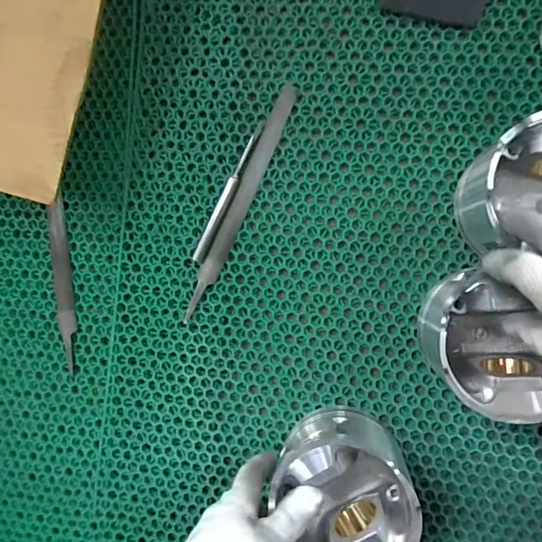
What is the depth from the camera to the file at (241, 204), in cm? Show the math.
Opposite edges: (290, 84), (184, 323)
Actual size parallel to the image plane ≈ 25.1 cm
Size in pixels = √((290 − 184)² + (323 − 84)²) = 261 px
Focal length ≈ 460 px
Depth = focal length × actual size ÷ size in pixels = 460 × 25.1 ÷ 261 = 44.2 cm
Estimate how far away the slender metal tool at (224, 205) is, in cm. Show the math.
Opposite edges: (255, 134), (194, 263)
Actual size parallel to the image plane ≈ 13.6 cm
Size in pixels = √((255 − 194)² + (263 − 134)²) = 143 px
Depth = focal length × actual size ÷ size in pixels = 460 × 13.6 ÷ 143 = 43.7 cm
